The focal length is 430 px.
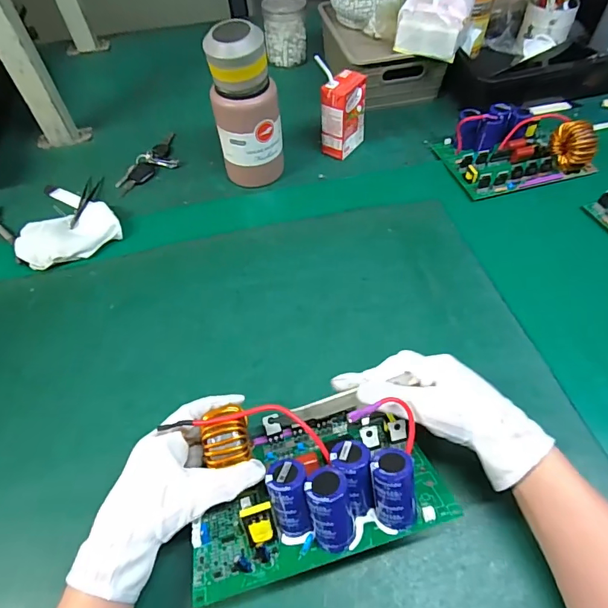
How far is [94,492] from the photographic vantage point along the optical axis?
0.400 meters

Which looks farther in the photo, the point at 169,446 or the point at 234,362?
the point at 234,362

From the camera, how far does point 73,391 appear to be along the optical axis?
18.30 inches

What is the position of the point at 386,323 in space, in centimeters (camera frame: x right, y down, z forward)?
(9.5, 2.2, 49.8)

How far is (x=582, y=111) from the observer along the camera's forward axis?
702mm

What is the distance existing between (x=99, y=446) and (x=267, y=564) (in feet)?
0.696

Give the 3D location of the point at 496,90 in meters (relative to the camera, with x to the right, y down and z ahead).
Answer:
(0.296, -0.329, 0.661)

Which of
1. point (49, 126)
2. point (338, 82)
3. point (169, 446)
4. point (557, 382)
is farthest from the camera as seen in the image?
point (49, 126)

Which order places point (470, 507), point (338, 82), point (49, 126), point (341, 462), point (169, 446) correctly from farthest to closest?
point (49, 126), point (338, 82), point (470, 507), point (169, 446), point (341, 462)

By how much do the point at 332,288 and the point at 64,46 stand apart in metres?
0.866

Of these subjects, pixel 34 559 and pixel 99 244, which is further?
pixel 99 244

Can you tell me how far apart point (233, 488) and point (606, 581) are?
273mm

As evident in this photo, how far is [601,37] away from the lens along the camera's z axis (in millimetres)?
730

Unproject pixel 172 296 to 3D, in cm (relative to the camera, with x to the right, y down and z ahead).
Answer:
(-15.8, -0.9, 51.9)

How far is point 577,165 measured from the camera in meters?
0.602

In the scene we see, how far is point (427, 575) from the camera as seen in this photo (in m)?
0.356

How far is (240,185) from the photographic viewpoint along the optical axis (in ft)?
2.128

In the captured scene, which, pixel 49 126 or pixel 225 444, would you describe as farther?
pixel 49 126

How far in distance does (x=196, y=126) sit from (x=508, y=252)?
55.7 centimetres

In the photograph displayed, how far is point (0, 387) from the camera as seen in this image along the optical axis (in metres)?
0.466

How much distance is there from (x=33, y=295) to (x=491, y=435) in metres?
0.530

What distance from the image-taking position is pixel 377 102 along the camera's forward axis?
73.2 centimetres

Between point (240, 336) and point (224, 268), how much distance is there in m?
0.105
